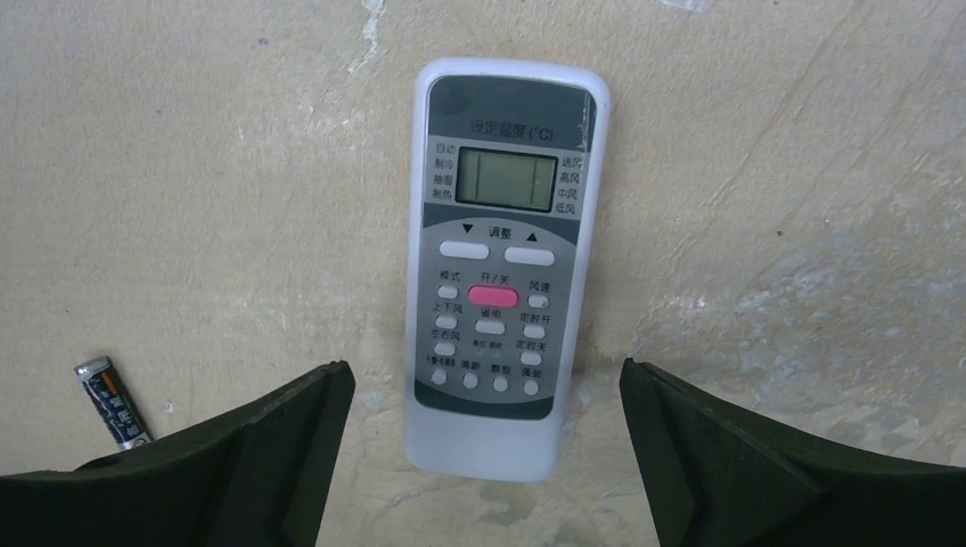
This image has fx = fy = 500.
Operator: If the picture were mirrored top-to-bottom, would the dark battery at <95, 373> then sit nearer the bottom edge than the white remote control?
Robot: no
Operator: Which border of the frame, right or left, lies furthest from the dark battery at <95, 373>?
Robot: right
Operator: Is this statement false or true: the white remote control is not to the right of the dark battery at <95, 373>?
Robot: false
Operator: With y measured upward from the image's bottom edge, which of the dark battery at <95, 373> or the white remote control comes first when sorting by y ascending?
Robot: the dark battery
